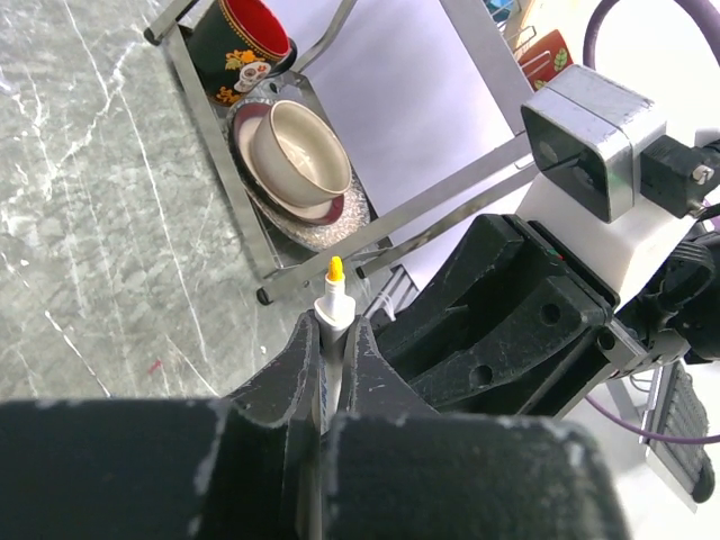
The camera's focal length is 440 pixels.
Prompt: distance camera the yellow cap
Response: 12.8cm

